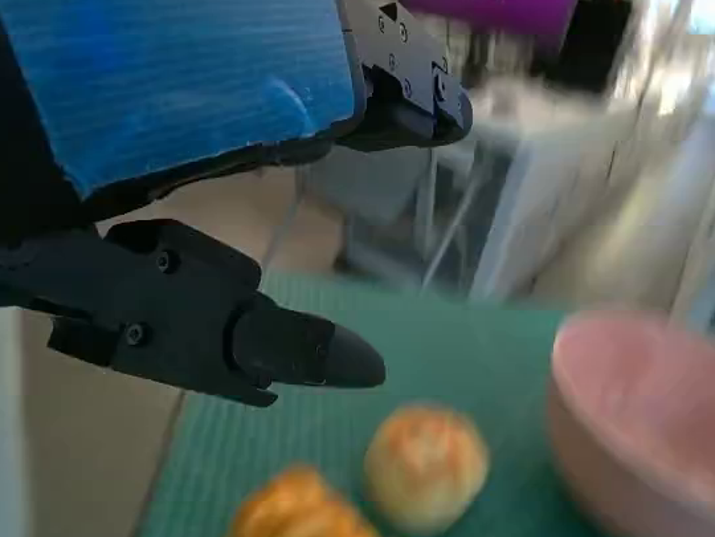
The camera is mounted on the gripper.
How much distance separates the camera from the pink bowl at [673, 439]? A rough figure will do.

I'd estimate 16 inches.

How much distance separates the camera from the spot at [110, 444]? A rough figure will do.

I'd estimate 13 inches.

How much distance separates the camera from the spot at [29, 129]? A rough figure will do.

I'd estimate 2 inches.

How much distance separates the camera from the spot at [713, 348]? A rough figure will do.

I'd estimate 16 inches.

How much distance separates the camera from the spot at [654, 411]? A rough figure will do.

I'd estimate 16 inches.

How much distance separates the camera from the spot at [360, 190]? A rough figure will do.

I'd estimate 52 inches.

